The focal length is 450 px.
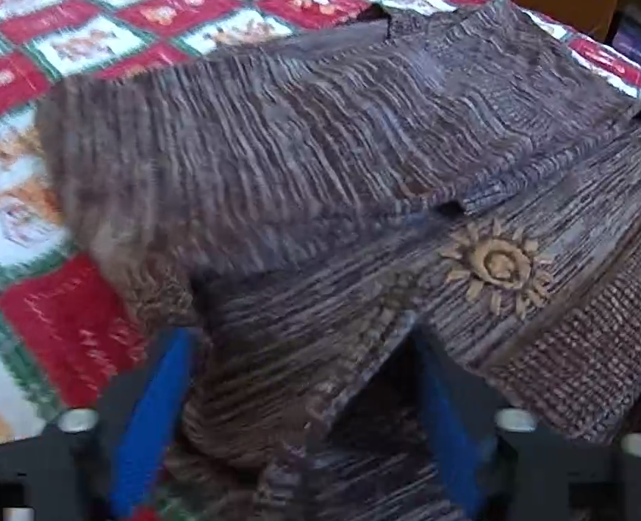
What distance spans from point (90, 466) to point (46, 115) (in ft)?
0.636

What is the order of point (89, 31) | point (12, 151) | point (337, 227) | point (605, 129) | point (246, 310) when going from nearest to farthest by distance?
point (246, 310) → point (337, 227) → point (12, 151) → point (605, 129) → point (89, 31)

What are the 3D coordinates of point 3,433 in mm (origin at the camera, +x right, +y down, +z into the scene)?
(-106, 62, 117)

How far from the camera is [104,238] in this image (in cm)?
16.1

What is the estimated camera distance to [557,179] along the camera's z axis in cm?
22.6

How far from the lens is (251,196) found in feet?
0.636

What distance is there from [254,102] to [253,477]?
0.629 ft

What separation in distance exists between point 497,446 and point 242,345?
9.5 cm

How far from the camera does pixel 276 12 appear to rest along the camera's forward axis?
0.343m

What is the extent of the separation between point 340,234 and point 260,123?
86mm

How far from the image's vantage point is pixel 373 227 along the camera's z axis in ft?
0.617

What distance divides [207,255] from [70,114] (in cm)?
11.7

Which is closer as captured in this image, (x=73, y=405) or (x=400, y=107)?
(x=73, y=405)

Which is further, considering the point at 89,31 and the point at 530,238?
the point at 89,31

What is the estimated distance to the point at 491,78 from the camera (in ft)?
0.883

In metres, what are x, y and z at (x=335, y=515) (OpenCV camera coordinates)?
(0.005, 0.075, 0.116)

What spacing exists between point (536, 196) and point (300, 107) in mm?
137

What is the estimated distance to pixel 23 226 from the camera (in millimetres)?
174

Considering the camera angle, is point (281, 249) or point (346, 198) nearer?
point (281, 249)

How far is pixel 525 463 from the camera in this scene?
0.067 metres

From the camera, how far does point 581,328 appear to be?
16.6cm

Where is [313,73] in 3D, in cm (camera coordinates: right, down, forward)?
(-0.4, -11.4, 25.9)

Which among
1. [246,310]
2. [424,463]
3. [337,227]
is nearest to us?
[424,463]
